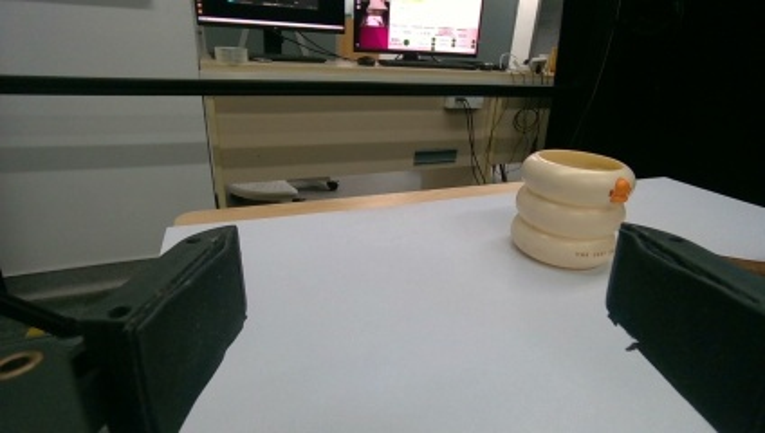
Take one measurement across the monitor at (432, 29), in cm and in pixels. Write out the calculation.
True size ≈ 60.2 cm
Edge pixels: (354, 29), (479, 29)
Apparent size = 479 − 354 = 125 px
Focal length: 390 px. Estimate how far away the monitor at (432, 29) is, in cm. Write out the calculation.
Distance = focal length × true size ÷ apparent size = 390 × 60.2 ÷ 125 = 187.8 cm
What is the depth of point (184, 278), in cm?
6.8
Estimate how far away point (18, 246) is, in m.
1.25
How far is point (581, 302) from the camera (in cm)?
33.2
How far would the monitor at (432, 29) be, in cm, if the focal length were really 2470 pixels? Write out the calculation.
Distance = focal length × true size ÷ apparent size = 2470 × 60.2 ÷ 125 = 1189.6 cm
